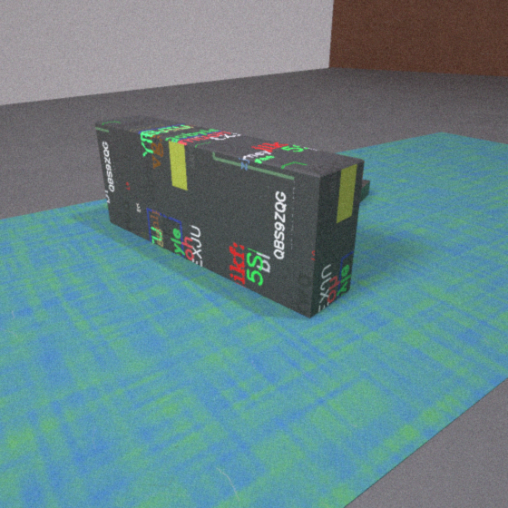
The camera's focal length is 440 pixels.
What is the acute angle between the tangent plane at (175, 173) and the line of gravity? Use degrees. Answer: 0
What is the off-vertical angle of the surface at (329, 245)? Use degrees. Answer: 0
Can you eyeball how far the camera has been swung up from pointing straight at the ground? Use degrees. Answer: 63
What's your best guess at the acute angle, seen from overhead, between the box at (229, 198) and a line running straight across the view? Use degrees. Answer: 42
